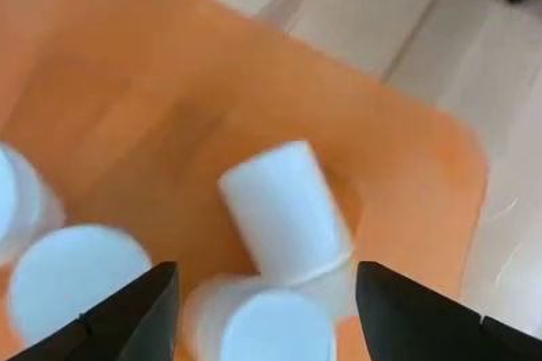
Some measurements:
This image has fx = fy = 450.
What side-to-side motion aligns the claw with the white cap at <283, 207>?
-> right 8 mm
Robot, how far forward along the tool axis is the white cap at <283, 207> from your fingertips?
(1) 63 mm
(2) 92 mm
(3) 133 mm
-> (1)
